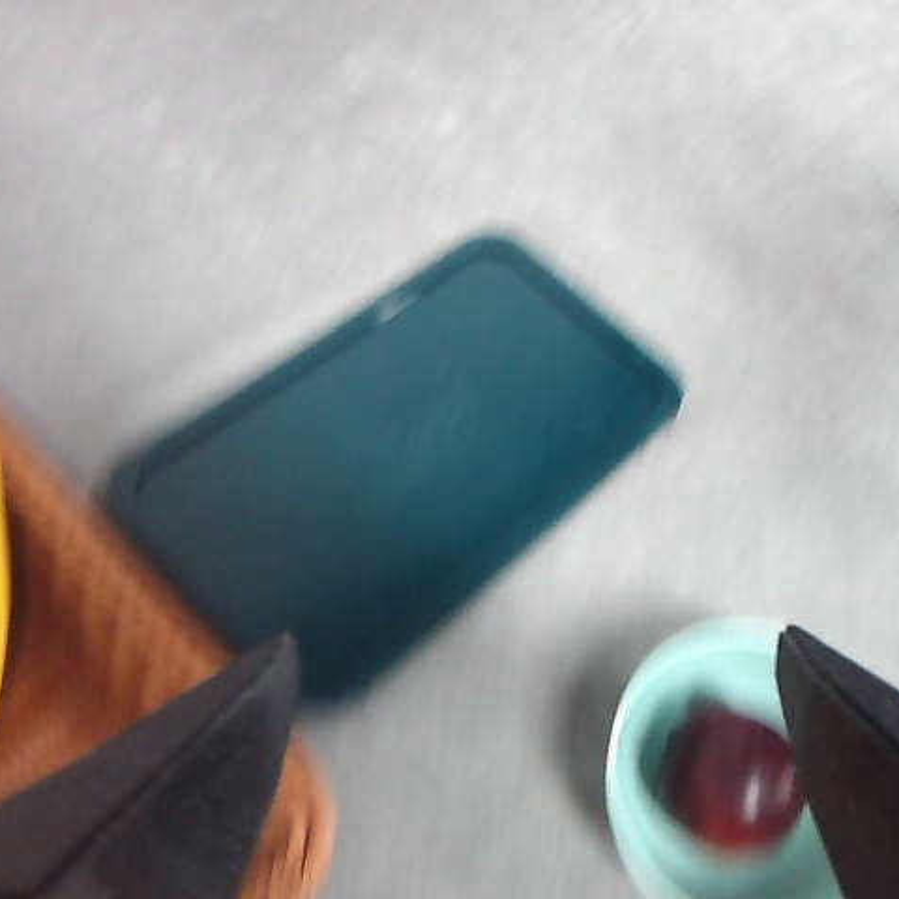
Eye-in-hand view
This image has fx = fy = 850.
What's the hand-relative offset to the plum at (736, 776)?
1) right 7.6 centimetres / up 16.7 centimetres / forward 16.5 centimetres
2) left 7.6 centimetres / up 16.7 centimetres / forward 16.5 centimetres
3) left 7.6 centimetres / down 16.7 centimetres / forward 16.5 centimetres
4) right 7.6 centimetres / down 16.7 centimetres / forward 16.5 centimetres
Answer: 4
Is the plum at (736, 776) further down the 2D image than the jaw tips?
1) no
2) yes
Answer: 2
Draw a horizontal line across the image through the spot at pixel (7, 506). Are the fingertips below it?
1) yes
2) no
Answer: 1
